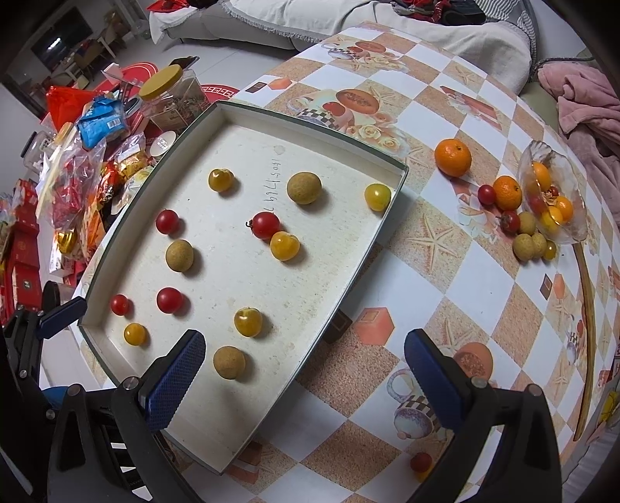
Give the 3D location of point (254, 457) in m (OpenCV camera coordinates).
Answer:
(-0.044, 0.173, 0.157)

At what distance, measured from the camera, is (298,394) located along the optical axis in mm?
169

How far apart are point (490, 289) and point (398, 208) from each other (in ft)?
0.383

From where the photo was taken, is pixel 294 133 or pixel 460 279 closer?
pixel 460 279

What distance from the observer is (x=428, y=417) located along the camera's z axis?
152 mm

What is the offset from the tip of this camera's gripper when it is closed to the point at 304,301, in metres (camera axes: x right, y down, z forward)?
(-0.001, -0.008, 0.052)

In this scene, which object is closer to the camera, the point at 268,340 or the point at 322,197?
the point at 268,340

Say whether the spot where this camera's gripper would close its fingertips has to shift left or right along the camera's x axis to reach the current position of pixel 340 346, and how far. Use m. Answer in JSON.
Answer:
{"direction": "right", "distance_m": 0.026}

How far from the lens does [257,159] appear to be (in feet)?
0.697

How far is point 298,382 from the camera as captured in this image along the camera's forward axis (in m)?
0.171

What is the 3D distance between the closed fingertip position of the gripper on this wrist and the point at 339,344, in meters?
0.058

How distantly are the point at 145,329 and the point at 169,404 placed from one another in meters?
0.152

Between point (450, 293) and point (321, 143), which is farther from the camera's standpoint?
point (321, 143)

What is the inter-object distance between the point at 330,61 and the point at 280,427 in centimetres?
44.0

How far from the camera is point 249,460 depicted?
0.515 feet

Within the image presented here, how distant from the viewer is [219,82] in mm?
1033

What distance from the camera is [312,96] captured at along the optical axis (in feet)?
0.761

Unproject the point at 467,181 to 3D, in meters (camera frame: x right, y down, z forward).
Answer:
(0.167, -0.086, 0.192)

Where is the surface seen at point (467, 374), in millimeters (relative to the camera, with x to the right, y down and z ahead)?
(142, 96, 155)

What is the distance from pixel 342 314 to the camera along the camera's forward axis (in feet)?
0.589

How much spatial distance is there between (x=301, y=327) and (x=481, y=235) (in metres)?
0.186

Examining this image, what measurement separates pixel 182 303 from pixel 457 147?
28.7cm

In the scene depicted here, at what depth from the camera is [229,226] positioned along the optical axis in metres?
0.199

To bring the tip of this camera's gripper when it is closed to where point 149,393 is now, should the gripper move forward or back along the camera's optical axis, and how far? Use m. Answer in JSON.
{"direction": "back", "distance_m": 0.067}

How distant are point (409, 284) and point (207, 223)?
0.182 metres
